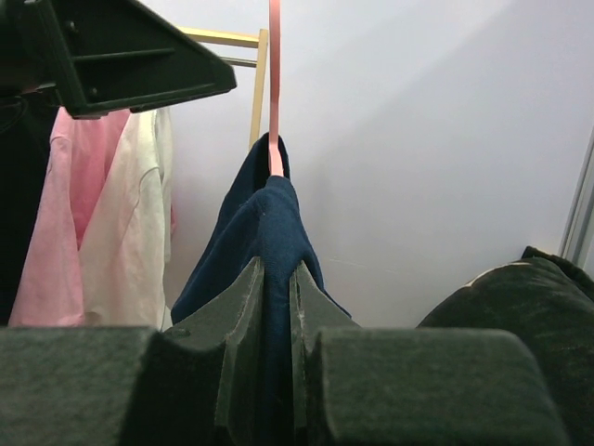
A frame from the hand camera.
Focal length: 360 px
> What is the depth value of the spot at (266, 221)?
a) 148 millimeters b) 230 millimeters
a
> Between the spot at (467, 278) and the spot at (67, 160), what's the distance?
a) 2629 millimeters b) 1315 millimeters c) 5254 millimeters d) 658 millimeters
d
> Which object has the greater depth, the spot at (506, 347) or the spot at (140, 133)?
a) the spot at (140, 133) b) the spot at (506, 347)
a
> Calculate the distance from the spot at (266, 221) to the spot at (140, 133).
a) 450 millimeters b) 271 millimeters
b
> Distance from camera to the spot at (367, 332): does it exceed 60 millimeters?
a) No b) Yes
a
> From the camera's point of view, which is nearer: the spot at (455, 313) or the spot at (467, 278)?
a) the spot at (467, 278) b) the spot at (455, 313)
b
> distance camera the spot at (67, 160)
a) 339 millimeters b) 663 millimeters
a
